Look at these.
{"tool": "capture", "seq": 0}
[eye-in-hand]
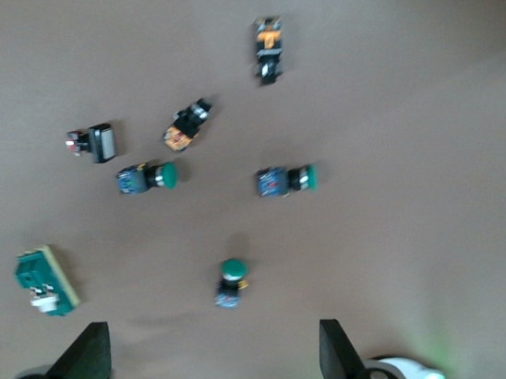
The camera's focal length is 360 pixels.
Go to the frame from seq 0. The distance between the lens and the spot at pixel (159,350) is sixty-five centimetres.
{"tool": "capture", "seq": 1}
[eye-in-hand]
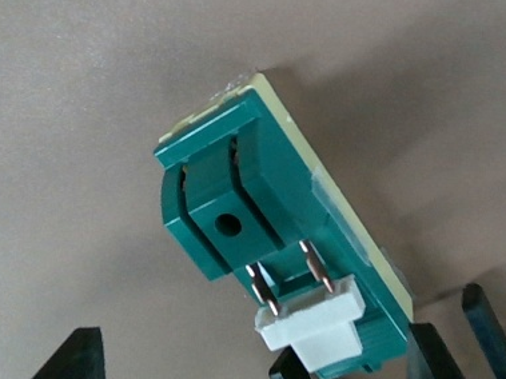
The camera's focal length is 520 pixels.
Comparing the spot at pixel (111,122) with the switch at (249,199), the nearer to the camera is the switch at (249,199).
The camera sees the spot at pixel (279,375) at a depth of twenty-two centimetres.
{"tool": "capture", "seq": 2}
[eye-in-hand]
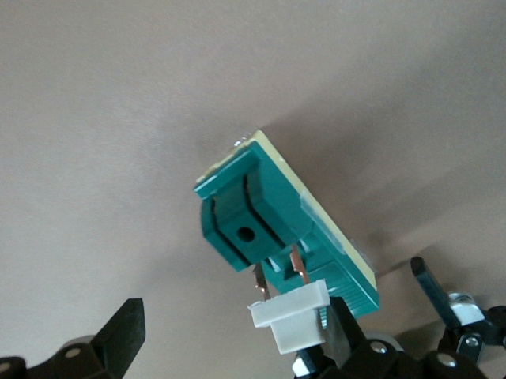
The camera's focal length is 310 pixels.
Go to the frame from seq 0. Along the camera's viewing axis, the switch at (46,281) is fifty-five centimetres out.
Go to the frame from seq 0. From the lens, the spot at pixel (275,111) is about forty-nine centimetres away.
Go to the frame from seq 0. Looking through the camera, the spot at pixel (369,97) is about forty-eight centimetres away.
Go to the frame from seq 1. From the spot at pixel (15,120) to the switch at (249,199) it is twelve centimetres.
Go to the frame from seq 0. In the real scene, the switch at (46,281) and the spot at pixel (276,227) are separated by thirty-eight centimetres, point to point.
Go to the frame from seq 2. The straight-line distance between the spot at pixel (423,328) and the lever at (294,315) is twelve centimetres.
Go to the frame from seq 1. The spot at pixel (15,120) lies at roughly twenty-two centimetres from the camera.
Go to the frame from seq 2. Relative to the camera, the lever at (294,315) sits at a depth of fifteen centimetres.
